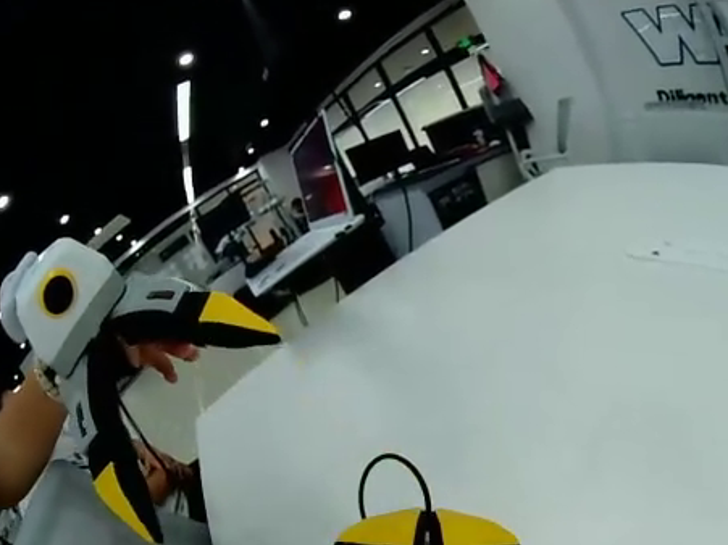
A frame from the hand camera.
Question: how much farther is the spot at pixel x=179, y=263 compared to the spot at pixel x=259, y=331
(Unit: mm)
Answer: 4719

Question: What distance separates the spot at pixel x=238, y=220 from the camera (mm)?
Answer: 3403

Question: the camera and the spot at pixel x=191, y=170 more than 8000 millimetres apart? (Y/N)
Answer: N

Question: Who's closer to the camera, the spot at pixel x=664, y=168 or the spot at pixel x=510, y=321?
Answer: spot at pixel x=510, y=321

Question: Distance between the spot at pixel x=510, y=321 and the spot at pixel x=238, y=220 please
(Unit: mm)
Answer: 3462

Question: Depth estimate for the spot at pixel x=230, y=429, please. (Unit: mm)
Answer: 423

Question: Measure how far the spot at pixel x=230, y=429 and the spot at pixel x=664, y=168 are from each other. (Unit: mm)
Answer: 1080

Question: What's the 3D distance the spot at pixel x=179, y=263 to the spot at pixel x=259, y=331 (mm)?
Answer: 5536

